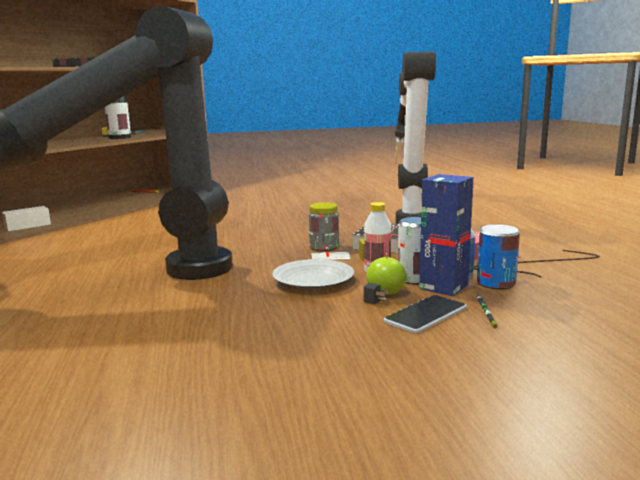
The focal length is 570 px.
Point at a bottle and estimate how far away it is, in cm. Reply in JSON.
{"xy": [376, 235], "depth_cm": 115.7}
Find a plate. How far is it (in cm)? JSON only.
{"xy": [313, 274], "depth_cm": 117.5}
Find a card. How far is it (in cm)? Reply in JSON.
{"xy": [331, 256], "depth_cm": 130.2}
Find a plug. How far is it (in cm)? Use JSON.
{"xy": [373, 293], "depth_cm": 101.4}
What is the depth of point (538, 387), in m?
0.74
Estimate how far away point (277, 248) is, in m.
1.38
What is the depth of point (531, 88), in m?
4.92
